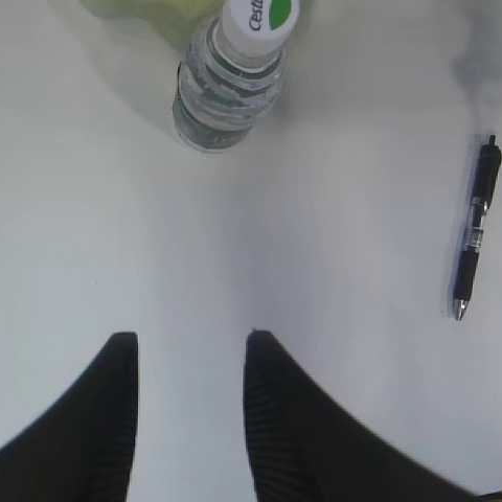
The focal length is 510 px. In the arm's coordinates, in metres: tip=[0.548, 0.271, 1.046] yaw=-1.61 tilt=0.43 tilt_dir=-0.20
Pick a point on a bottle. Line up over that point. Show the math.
Bottle: at (233, 68)
Where the gripper would land: (160, 299)
Gap right in the image ~ 0.032 m
Gap up in the image ~ 0.124 m
Image right, in the arm's axes = (cos(yaw), sin(yaw)) = (cos(-1.61), sin(-1.61)) = (-0.039, -0.999)
Image up, in the arm's axes = (-sin(yaw), cos(yaw)) = (0.999, -0.039)
Move = gap right * image right + gap up * image up = 0.032 * (-0.039, -0.999) + 0.124 * (0.999, -0.039) = (0.123, -0.037) m
Target = tip + move = (0.548, 0.271) + (0.123, -0.037) = (0.671, 0.234) m
Distance to move = sqrt(0.123**2 + (-0.037)**2) = 0.128 m
Lined up before moving (within 0.02 m)? 0.128 >= 0.02, so no
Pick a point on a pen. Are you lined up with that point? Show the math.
Pen: at (491, 154)
Where the gripper would land: (160, 299)
Gap right in the image ~ 0.257 m
Gap up in the image ~ 0.113 m
Image right, in the arm's axes = (cos(yaw), sin(yaw)) = (cos(-1.61), sin(-1.61)) = (-0.039, -0.999)
Image up, in the arm's axes = (-sin(yaw), cos(yaw)) = (0.999, -0.039)
Move = gap right * image right + gap up * image up = 0.257 * (-0.039, -0.999) + 0.113 * (0.999, -0.039) = (0.103, -0.261) m
Target = tip + move = (0.548, 0.271) + (0.103, -0.261) = (0.651, 0.010) m
Distance to move = sqrt(0.103**2 + (-0.261)**2) = 0.281 m
Lined up (within 0.02 m)? 0.281 >= 0.02, so no
